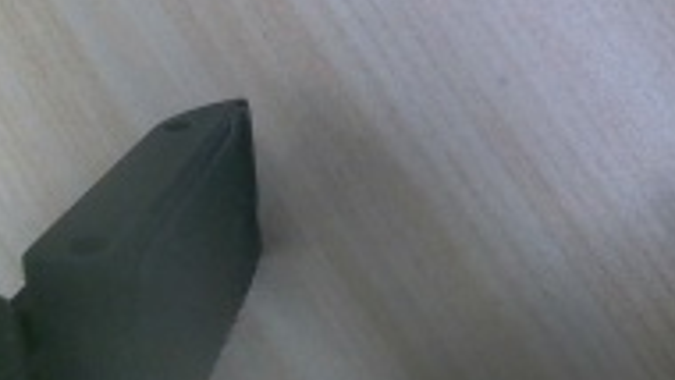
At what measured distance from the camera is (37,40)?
116 mm

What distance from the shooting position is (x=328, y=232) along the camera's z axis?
0.109 metres

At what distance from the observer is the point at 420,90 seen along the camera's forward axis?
0.351 ft

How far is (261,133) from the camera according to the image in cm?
11.1

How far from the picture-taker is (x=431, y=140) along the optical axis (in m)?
0.107

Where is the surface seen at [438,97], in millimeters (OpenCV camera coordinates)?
(14, -13, 107)

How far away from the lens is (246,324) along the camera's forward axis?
0.111 metres

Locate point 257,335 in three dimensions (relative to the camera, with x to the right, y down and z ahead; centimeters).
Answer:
(-1.0, 1.9, 11.1)

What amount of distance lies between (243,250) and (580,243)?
0.045 metres

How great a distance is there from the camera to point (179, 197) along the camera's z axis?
0.074 metres

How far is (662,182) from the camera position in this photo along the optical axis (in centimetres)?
10.2

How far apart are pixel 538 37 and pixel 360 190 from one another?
0.107 feet

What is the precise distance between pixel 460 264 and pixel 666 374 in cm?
3.2

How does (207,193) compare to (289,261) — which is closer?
(207,193)

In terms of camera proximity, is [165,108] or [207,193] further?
[165,108]

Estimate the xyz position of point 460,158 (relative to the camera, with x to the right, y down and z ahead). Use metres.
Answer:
(0.017, -0.004, 0.106)

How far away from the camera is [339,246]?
0.357 feet

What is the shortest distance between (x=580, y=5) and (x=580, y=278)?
38mm

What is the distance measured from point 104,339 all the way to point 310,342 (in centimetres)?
4.6

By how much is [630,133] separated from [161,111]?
6.6 centimetres
